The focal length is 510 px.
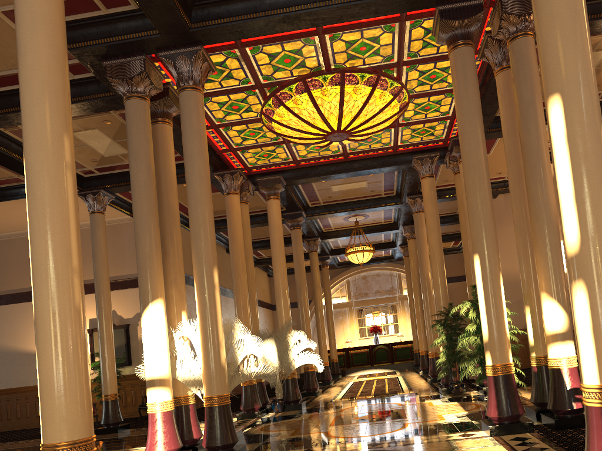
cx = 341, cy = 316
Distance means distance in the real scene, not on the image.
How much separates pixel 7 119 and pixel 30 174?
6362 mm

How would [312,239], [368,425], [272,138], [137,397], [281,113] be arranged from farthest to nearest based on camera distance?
[312,239], [137,397], [272,138], [281,113], [368,425]

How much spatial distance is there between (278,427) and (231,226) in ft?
16.6

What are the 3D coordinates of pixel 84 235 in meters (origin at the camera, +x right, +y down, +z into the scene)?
(-8.22, -2.57, 16.28)

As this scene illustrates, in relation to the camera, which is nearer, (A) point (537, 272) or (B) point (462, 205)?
(A) point (537, 272)

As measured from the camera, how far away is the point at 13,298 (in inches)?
644

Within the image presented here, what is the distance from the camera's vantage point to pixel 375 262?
93.0 ft

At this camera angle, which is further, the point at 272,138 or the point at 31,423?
the point at 31,423

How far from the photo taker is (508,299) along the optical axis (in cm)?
1736

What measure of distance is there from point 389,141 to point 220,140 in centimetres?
397

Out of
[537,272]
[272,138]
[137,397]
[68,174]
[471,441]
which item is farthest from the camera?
[137,397]

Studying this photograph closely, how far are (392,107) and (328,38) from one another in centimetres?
228

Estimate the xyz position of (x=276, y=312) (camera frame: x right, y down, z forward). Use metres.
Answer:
(-3.76, -0.25, 29.40)

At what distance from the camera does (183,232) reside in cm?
1673

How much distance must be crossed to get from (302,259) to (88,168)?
6.69m

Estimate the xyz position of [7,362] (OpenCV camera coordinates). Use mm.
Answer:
(-10591, 1452, 16271)

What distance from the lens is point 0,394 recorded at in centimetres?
1621

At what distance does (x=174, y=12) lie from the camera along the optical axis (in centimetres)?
654

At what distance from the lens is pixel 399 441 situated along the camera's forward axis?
7.02 metres

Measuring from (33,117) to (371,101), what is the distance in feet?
22.1

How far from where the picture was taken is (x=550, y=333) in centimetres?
682

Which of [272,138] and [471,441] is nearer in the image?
[471,441]

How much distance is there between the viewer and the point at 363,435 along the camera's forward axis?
787cm
